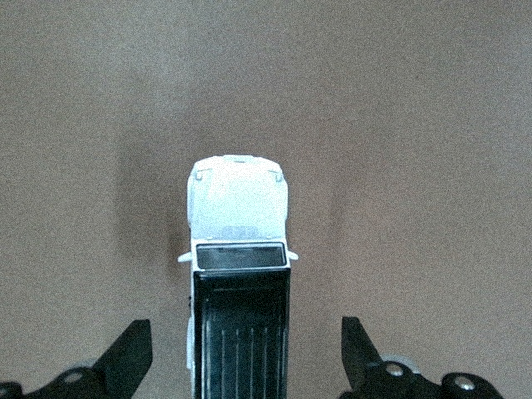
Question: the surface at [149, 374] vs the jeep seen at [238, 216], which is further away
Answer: surface at [149, 374]

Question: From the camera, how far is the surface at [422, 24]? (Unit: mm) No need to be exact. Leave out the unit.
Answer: 195

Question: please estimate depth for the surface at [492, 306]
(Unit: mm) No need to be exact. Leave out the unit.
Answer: 228

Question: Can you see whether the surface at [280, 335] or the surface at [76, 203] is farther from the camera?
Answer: surface at [76, 203]

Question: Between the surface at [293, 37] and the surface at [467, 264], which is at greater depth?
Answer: surface at [467, 264]

